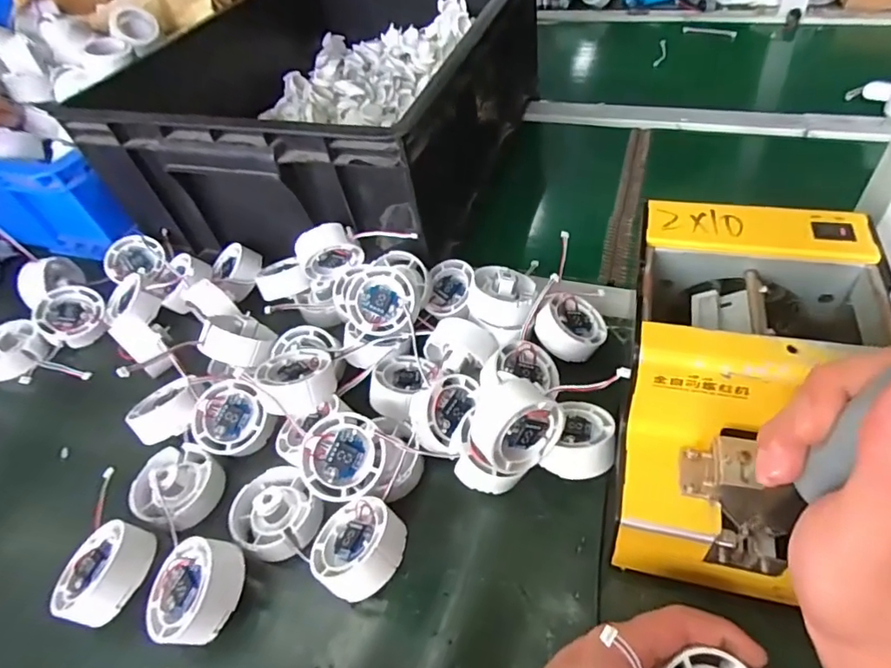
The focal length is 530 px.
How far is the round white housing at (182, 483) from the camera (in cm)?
37.5
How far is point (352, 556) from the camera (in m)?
0.311
